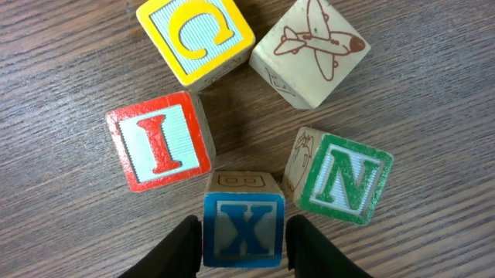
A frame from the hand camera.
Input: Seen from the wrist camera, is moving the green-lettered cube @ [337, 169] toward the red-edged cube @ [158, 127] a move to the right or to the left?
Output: Left.
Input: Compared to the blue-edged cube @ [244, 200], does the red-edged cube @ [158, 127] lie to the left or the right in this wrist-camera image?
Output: Left.
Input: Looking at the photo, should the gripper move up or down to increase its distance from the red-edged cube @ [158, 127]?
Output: Down.
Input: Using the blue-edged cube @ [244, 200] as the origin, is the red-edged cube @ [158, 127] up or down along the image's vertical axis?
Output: Up.
